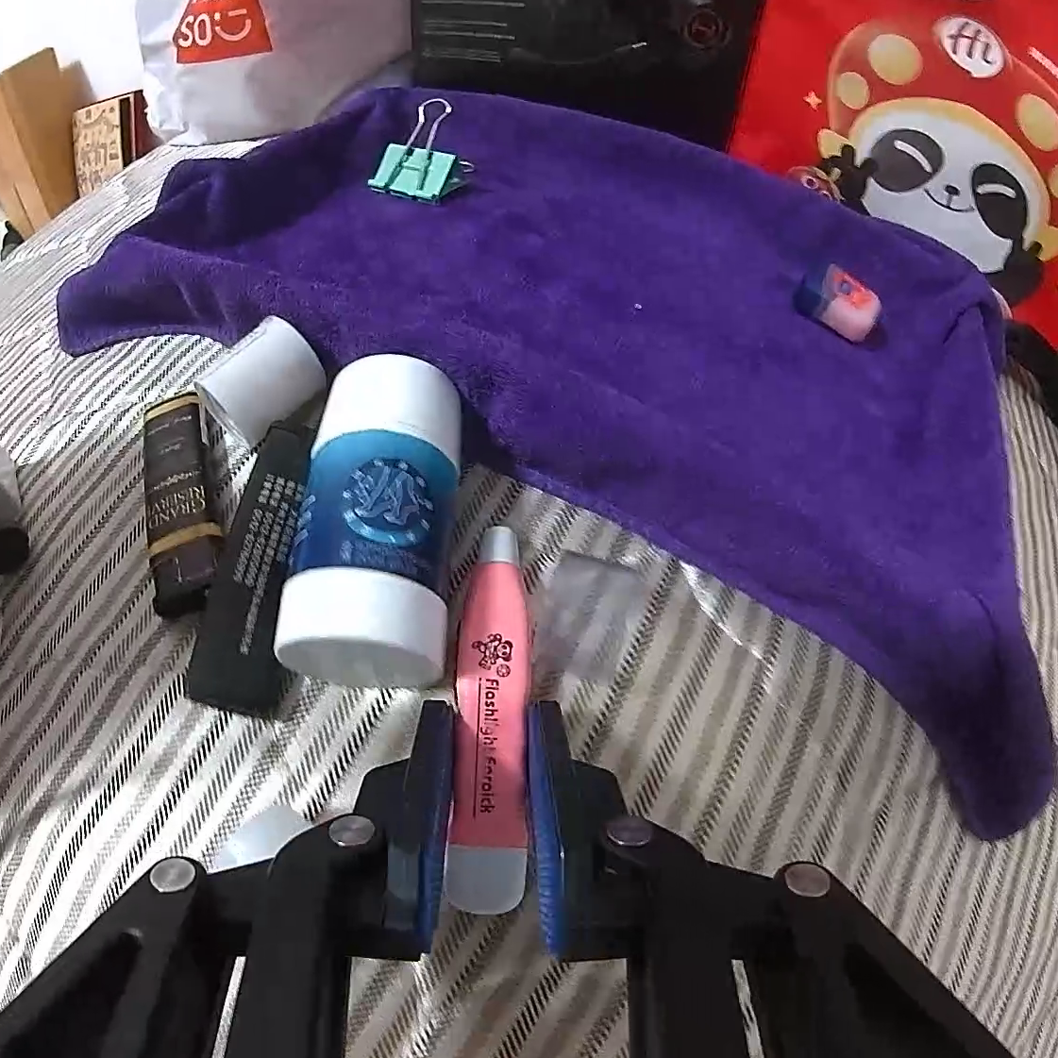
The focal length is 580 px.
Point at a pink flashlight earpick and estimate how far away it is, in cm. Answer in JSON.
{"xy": [491, 686], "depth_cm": 12.0}
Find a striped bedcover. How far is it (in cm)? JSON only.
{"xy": [810, 780], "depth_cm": 12.1}
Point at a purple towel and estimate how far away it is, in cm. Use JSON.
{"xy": [621, 309], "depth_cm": 19.2}
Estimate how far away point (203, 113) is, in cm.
28.2
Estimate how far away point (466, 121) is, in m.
0.249
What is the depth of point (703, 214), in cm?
22.6
